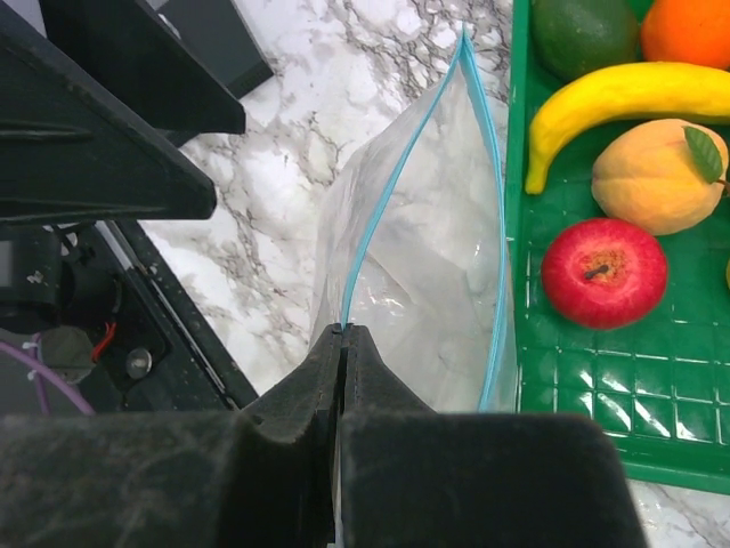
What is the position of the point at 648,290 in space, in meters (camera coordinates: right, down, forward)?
(0.172, 0.008, 0.273)

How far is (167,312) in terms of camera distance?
46.0cm

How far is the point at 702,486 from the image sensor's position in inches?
9.95

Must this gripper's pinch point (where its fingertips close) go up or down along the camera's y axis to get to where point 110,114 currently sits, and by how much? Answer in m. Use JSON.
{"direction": "up", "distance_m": 0.061}

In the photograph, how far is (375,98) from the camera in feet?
1.44

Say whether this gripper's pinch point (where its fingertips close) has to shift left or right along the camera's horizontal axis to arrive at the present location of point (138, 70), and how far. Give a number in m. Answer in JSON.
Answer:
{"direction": "left", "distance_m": 0.089}

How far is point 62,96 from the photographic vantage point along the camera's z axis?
0.11 m

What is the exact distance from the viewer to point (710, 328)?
316mm

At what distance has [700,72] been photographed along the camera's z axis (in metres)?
0.29

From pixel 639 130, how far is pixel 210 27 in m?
0.44

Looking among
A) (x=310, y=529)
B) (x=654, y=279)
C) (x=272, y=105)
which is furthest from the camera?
(x=272, y=105)

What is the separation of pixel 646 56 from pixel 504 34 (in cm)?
12.8

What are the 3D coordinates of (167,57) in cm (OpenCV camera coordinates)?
(-8.3, -9.0, 18.2)

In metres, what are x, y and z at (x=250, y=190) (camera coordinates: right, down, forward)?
(-0.121, -0.089, 0.458)

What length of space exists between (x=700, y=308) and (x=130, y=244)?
53.6 centimetres

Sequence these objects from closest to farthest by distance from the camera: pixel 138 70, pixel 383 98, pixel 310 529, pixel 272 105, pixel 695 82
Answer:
pixel 310 529, pixel 138 70, pixel 695 82, pixel 383 98, pixel 272 105

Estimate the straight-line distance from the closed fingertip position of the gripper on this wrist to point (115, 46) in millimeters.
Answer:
150

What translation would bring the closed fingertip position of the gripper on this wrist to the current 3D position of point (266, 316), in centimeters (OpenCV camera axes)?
(-9.1, 1.8, 27.4)

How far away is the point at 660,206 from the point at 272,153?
346 millimetres

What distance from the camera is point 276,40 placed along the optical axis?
1.605ft

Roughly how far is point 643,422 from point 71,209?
0.36m

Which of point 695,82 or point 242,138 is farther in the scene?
point 242,138

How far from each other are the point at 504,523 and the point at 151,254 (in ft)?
1.69

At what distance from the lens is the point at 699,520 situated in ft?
0.98

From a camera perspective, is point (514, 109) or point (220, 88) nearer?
point (220, 88)

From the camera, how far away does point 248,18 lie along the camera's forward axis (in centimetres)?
50.8

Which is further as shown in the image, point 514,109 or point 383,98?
point 383,98
